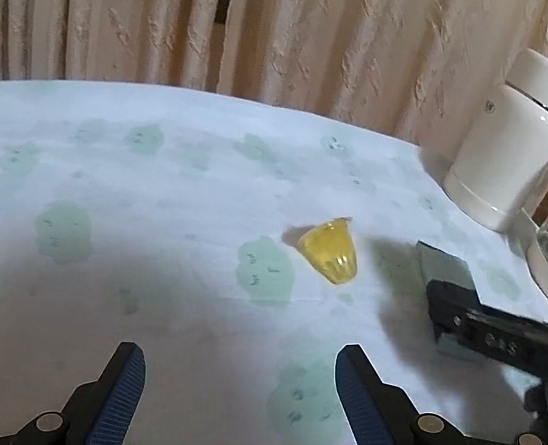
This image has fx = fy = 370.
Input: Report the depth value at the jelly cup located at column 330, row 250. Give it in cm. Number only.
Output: 27.9
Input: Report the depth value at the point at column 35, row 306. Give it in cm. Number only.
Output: 18.7
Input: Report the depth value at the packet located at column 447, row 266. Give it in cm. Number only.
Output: 33.0
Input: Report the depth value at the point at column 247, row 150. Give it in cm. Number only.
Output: 40.8
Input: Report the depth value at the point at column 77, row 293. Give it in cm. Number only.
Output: 20.5
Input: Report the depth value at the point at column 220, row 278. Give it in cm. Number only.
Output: 25.2
